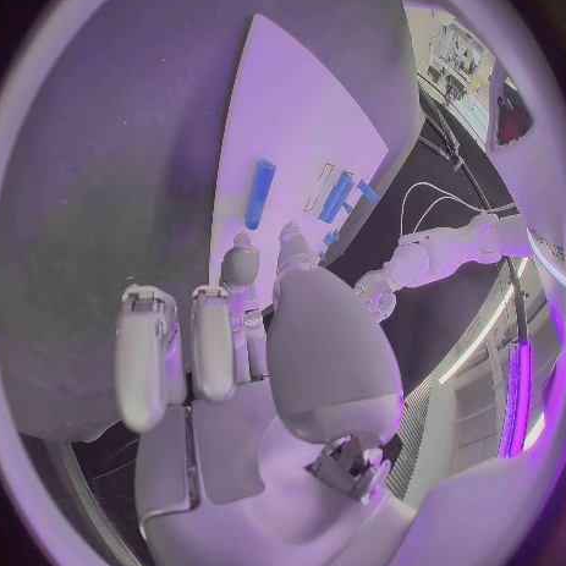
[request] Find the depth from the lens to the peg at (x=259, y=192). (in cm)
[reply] Depth: 12.1 cm.
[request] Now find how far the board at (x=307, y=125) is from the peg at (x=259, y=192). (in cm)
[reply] Somewhere around 6.8 cm.
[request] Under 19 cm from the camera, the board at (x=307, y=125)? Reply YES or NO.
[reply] YES
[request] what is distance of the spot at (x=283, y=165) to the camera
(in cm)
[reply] Close to 13.5 cm.
